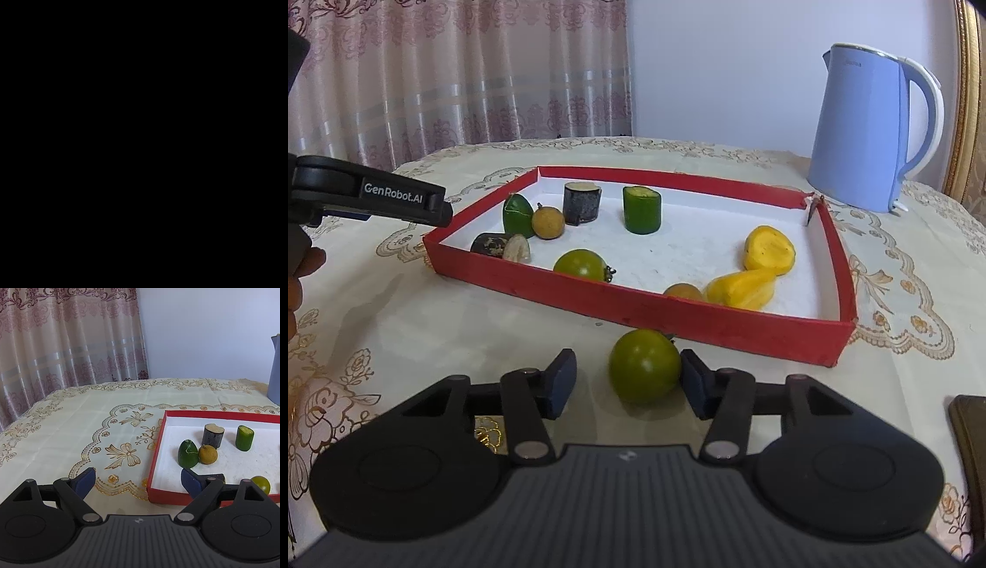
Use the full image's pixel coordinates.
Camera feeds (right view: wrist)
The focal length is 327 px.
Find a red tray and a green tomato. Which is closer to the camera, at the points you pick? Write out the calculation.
Red tray: pixel (637, 308), depth ≈ 18.0 cm
Green tomato: pixel (644, 366), depth ≈ 13.4 cm
Compare the depths: 13.4 < 18.0
Closer to the camera: green tomato
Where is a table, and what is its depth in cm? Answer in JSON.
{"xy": [463, 323], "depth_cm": 19.9}
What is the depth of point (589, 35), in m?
1.021
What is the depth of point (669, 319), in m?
0.177
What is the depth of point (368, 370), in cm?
15.8
